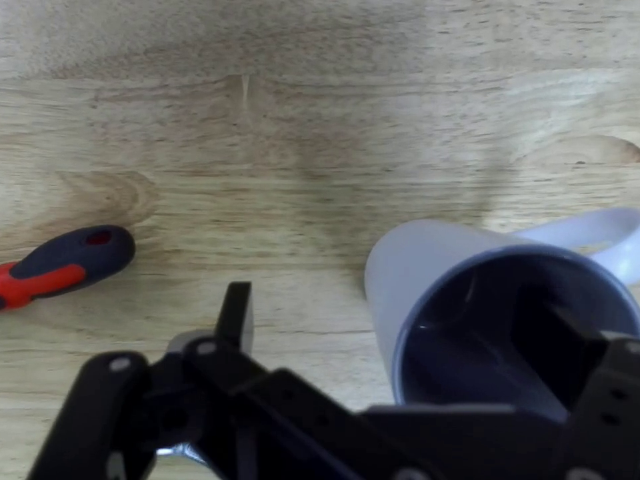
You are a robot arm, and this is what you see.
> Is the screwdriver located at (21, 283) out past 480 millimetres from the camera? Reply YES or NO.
NO
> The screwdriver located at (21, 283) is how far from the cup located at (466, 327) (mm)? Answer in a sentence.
The distance is about 242 millimetres.
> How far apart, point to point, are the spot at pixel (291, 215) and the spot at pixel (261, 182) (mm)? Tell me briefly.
Estimated: 26 millimetres.
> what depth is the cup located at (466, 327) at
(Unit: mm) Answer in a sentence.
It's 277 millimetres away.
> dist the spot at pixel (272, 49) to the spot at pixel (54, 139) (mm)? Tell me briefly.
Close to 131 millimetres.
